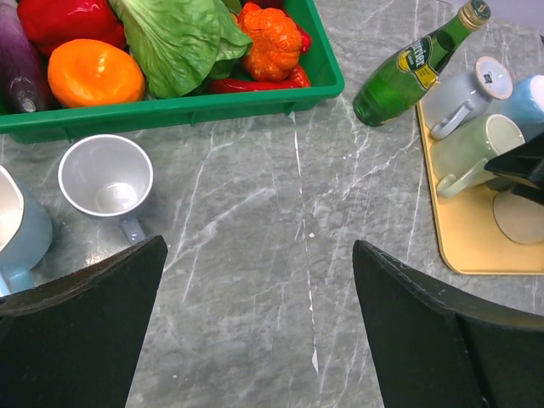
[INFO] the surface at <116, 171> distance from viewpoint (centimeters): 32.3
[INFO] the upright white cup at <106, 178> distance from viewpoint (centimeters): 32.9
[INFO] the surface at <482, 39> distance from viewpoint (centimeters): 63.2
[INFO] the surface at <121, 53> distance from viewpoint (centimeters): 32.4
